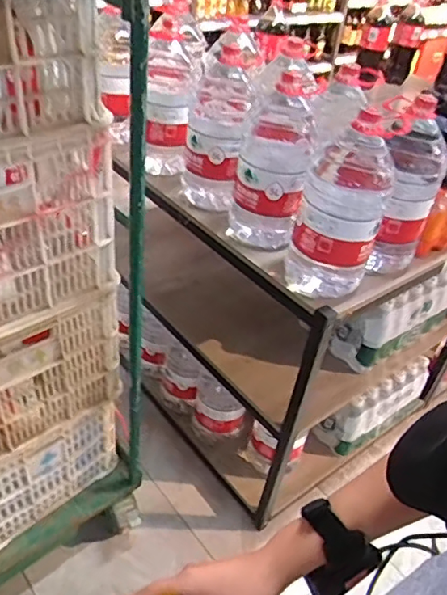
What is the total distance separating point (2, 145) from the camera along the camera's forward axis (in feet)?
2.42

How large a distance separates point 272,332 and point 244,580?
1117 millimetres

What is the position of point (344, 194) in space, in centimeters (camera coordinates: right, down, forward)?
(20.7, -17.6, 93.1)

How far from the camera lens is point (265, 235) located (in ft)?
3.93

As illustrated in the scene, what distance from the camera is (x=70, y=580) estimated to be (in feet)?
4.58

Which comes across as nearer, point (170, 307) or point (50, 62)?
point (50, 62)

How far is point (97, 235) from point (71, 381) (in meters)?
0.33

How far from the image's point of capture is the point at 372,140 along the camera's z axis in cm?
93.0

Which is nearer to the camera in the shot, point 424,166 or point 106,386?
point 424,166

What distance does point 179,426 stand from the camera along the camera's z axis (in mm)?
1781

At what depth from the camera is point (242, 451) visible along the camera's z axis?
1.66 m

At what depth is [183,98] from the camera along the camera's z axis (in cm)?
127.4

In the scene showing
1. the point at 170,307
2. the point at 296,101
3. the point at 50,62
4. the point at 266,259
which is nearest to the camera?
the point at 50,62

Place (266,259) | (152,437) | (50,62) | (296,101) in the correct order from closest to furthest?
1. (50,62)
2. (296,101)
3. (266,259)
4. (152,437)

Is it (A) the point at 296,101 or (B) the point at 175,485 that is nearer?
(A) the point at 296,101

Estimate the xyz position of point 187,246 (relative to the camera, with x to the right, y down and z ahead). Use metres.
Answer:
(-0.127, -0.181, 1.952)

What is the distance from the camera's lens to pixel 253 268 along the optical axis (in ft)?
3.76

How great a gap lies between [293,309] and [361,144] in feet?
1.10

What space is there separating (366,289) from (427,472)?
72.4 centimetres

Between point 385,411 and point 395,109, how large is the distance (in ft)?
3.14

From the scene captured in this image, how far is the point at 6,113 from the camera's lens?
2.374ft

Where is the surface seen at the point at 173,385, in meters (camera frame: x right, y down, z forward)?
(-0.158, 0.277, 1.712)

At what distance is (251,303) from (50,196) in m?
0.84
